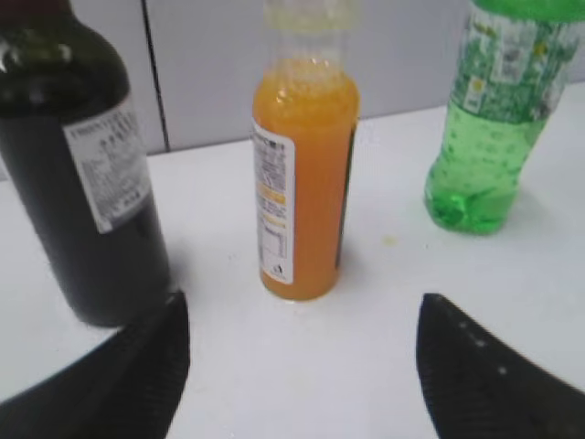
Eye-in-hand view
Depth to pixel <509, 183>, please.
29.3 centimeters

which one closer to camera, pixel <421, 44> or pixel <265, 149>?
pixel <265, 149>

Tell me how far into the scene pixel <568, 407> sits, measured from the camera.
6.9 centimeters

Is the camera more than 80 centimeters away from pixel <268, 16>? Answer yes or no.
no

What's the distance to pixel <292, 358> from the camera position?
24.1 centimeters

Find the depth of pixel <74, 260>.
22.1 centimeters

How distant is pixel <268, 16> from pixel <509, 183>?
22.3 centimeters

